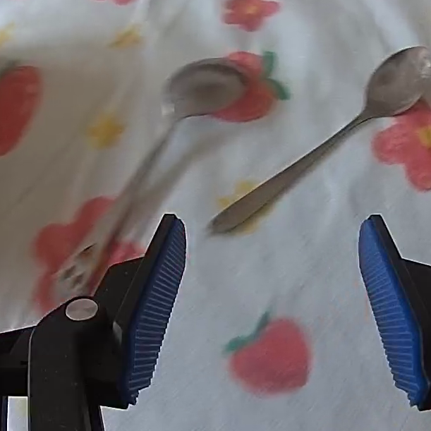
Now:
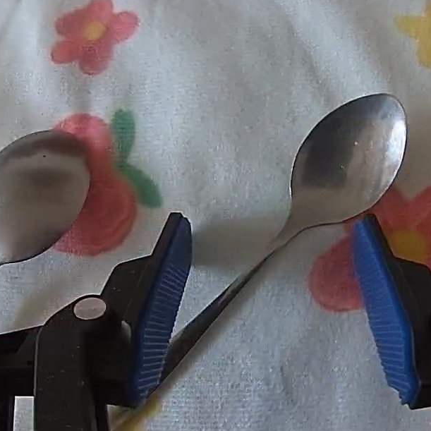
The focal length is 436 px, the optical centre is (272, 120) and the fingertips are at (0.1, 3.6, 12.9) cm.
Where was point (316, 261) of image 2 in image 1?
[376, 135]
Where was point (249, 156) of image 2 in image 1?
[343, 79]
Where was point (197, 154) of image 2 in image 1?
[313, 74]
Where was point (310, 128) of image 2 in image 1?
[378, 65]
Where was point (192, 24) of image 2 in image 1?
[312, 10]
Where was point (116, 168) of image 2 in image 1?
[263, 79]
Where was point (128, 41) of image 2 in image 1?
[273, 16]
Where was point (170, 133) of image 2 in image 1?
[298, 63]
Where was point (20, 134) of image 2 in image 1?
[199, 58]
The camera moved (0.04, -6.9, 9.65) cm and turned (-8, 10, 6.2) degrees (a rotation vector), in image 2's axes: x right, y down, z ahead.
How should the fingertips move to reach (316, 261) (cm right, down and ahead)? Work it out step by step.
Same point in image 1: (376, 135)
Lens distortion: small
With the camera's turn undone = (376, 135) rotated by (8, -10, -6.2) degrees = (296, 67)
Disparity in y = 67 - 261 = -194 px
Pixels from centre = 67 - 120 = -53 px
Depth = (focal length · move down - pixels from centre · move ahead) / disparity = (436 · (-6.9) - (-53) · 9.65) / (-194) = (-3008.4 - (-511.45)) / (-194) = -2496.95 / (-194) = 12.9 cm
Right of the camera ≈ 1.4 cm
Down from the camera ≈ 4.4 cm
From the fingertips = (right, down, depth) - fingertips = (1.4, 4.4, 12.9) - (0.1, 3.6, 12.9) = (1.3, 0.8, 0.0) cm
Would the fingertips close on that exact spot? yes
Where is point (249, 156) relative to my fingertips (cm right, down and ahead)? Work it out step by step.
Same point in image 1: (343, 79)
Lens distortion: small
With the camera's turn undone = (343, 79) rotated by (8, -10, -6.2) degrees = (259, 14)
Disparity in y = 14 - 156 = -142 px
Pixels from centre = 14 - 120 = -106 px
Depth = (focal length · move down - pixels from centre · move ahead) / disparity = (436 · (-6.9) - (-106) · 9.65) / (-142) = (-3008.4 - (-1022.9)) / (-142) = -1985.5 / (-142) = 14.0 cm
Right of the camera = (x - centre x) · depth / focal length = (249 - 272) · 14.0 / 436 = -0.7 cm
Down from the camera = (y - centre y) · depth / focal length = (156 - 120) · 14.0 / 436 = 1.2 cm
From the fingertips = (right, down, depth) - fingertips = (-0.7, 1.2, 14.0) - (0.1, 3.6, 12.9) = (-0.8, -2.4, 1.1) cm
Would the fingertips close on that exact spot? no
